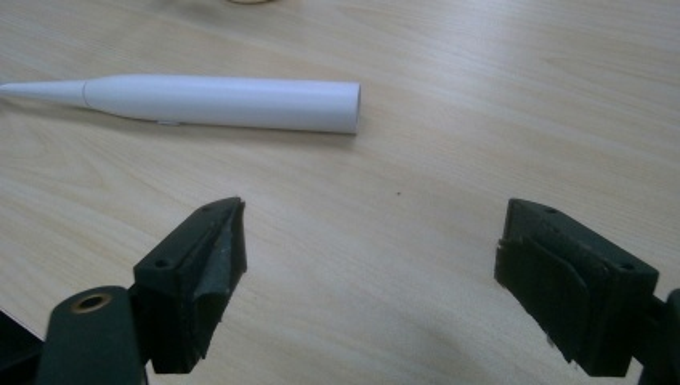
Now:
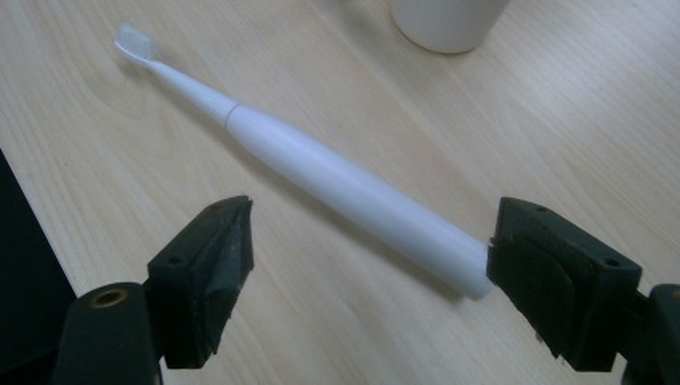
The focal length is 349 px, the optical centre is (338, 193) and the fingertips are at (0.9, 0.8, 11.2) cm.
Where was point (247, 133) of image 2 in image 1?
[109, 97]
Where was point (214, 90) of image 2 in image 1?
[60, 81]
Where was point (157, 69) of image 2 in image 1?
[2, 89]
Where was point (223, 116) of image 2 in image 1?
[79, 95]
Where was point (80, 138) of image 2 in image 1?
out of view
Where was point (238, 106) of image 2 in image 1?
[88, 81]
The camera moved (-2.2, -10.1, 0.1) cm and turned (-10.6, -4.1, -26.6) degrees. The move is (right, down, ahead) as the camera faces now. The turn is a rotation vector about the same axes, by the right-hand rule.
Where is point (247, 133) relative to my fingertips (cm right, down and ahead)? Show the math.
Match in image 1: (109, 97)
Lens distortion: small
Corrected for the turn = (109, 97) rotated by (10.6, 4.1, 26.6) degrees = (207, -65)
Disparity in y = -65 - 133 = -198 px
Pixels from centre = -65 - 193 = -258 px
Depth = (focal length * move down - pixels from centre * move ahead) / disparity = (349 * (-10.1) - (-258) * 0.1) / (-198) = (-3524.9 - (-25.8)) / (-198) = -3499.1 / (-198) = 17.7 cm
Right of the camera = (x - centre x) * depth / focal length = (247 - 338) * 17.7 / 349 = -4.6 cm
Down from the camera = (y - centre y) * depth / focal length = (133 - 193) * 17.7 / 349 = -3.0 cm
Offset = (right, down, depth) - fingertips = (-4.6, -3.0, 17.7) - (0.9, 0.8, 11.2) = (-5.5, -3.8, 6.5) cm
Between the fingers? no
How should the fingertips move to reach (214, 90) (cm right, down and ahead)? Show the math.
Match in image 1: (60, 81)
Lens distortion: small
Corrected for the turn = (60, 81) rotated by (10.6, 4.1, 26.6) degrees = (167, -105)
Disparity in y = -105 - 90 = -195 px
Pixels from centre = -105 - 193 = -298 px
Depth = (focal length * move down - pixels from centre * move ahead) / disparity = (349 * (-10.1) - (-298) * 0.1) / (-195) = (-3524.9 - (-29.8)) / (-195) = -3495.1 / (-195) = 17.9 cm
Right of the camera = (x - centre x) * depth / focal length = (214 - 338) * 17.9 / 349 = -6.4 cm
Down from the camera = (y - centre y) * depth / focal length = (90 - 193) * 17.9 / 349 = -5.3 cm
Offset = (right, down, depth) - fingertips = (-6.4, -5.3, 17.9) - (0.9, 0.8, 11.2) = (-7.3, -6.1, 6.7) cm
Between the fingers? no
